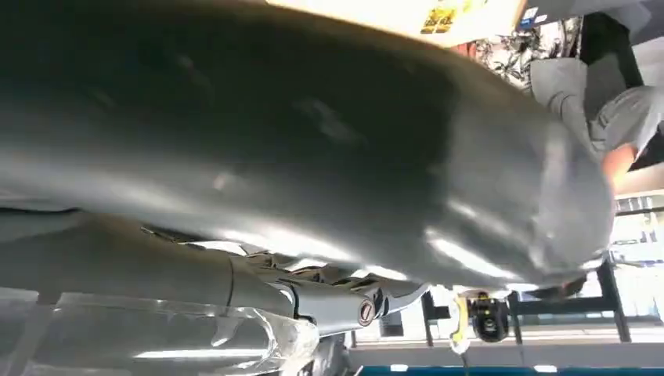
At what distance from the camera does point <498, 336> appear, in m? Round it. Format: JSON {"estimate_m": 1.85}
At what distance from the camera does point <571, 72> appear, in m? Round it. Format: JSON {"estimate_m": 0.79}
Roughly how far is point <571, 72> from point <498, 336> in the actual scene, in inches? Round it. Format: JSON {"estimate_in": 61}
